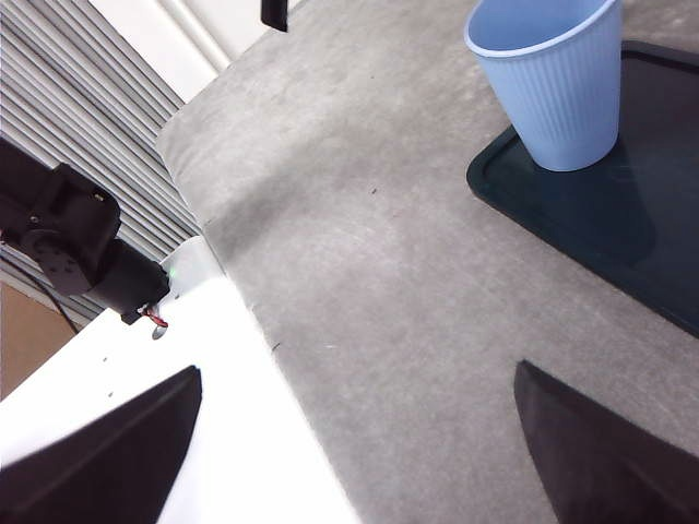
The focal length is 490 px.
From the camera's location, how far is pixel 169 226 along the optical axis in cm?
151.6

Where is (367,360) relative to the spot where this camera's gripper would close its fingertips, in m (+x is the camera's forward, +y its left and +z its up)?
(0.208, -0.005, -0.038)

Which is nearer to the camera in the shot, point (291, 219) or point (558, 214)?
point (558, 214)

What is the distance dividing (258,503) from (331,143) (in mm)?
339

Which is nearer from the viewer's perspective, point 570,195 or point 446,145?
point 570,195

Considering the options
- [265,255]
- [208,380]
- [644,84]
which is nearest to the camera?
[644,84]

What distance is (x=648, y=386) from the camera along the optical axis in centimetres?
24.0

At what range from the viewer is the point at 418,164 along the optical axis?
1.377 ft

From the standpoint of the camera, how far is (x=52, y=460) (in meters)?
0.08

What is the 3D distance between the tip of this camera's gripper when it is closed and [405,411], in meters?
0.19

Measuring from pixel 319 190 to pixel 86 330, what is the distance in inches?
11.97

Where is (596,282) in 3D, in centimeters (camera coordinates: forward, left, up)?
(28.2, -13.6, -1.2)

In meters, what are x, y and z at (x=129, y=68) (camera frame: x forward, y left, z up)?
(1.223, 0.565, 0.476)

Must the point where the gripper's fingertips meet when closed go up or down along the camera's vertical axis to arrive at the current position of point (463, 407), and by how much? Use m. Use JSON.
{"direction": "down", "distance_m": 0.054}

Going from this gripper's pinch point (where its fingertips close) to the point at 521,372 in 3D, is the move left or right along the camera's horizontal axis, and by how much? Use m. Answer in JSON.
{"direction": "right", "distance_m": 0.038}

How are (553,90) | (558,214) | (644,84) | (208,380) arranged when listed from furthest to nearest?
1. (208,380)
2. (644,84)
3. (558,214)
4. (553,90)

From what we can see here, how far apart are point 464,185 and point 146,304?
324 mm

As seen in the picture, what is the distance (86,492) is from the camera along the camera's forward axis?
0.258 feet

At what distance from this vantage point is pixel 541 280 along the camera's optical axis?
0.30 m

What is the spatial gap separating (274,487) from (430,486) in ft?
0.34

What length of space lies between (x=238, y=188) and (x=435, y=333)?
0.33m

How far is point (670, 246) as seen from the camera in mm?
270

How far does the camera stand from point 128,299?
18.52 inches

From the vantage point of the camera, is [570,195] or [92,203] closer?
[570,195]

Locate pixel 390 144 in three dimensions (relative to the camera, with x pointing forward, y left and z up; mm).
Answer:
(456, -30, 108)

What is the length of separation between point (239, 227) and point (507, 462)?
350 mm

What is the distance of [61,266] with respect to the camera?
1.348 feet
